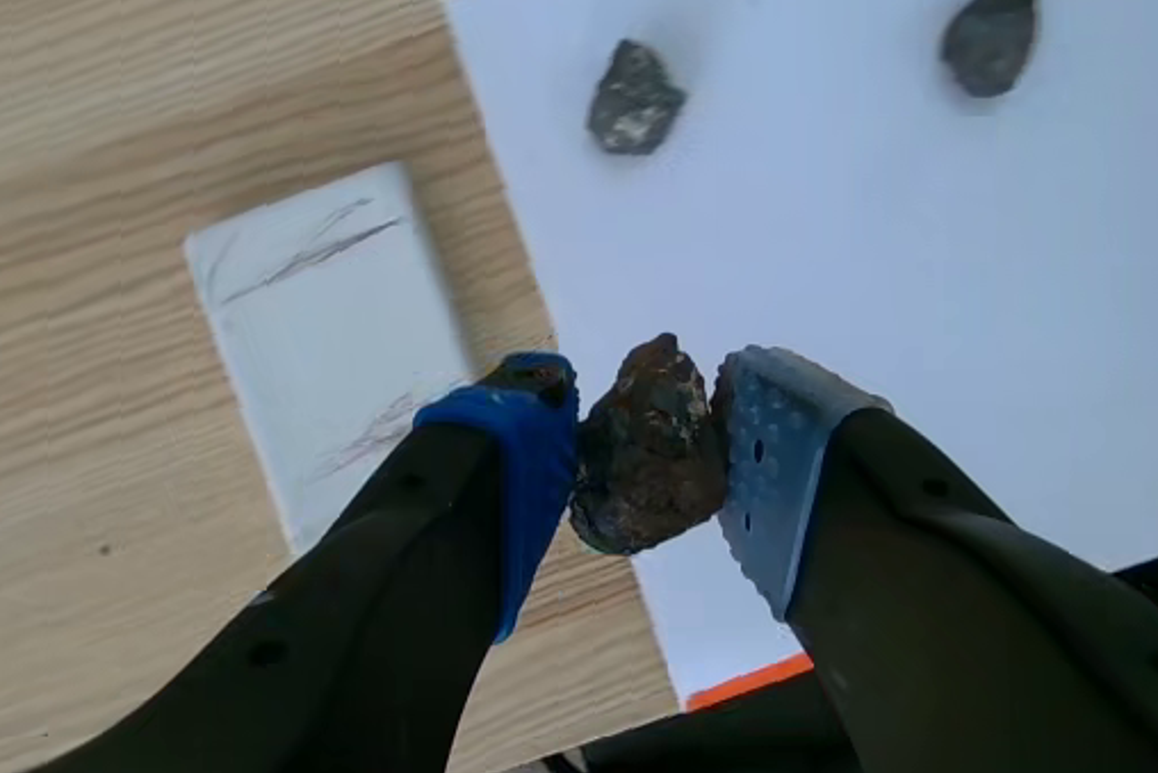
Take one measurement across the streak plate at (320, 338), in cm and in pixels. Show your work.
Real span ≈ 6.0 cm
Opposite edges: (239, 395), (451, 318)
Span in pixels = sqrt((451 - 239)^2 + (395 - 318)^2) = 226 px
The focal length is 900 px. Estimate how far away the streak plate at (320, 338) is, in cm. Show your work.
Distance from the camera = focal length * real span / span in pixels = 900 * 6.0 / 226 = 23.9 cm
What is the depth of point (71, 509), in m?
0.253
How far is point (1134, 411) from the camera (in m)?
0.247
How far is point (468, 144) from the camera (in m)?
0.247
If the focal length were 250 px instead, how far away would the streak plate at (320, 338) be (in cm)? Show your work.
Distance from the camera = focal length * real span / span in pixels = 250 * 6.0 / 226 = 6.6 cm
